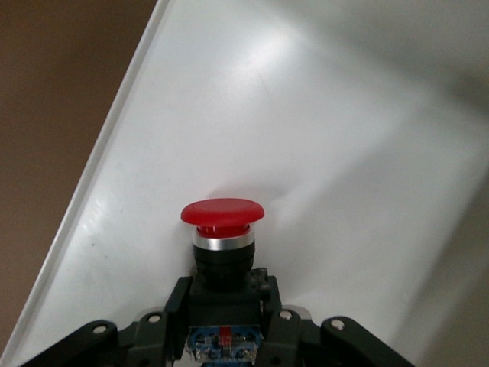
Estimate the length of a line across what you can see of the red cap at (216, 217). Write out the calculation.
Real span ≈ 3.7 cm
Edges: (181, 217), (261, 217)
Apparent span = 261 - 181 = 80 px
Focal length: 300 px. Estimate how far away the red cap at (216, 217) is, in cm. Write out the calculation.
Distance = focal length · real span / apparent span = 300 · 3.7 / 80 = 13.9 cm
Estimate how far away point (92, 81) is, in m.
0.16
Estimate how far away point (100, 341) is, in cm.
10.2
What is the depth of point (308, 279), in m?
0.17
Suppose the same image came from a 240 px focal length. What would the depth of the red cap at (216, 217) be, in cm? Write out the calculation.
Distance = focal length · real span / apparent span = 240 · 3.7 / 80 = 11.1 cm
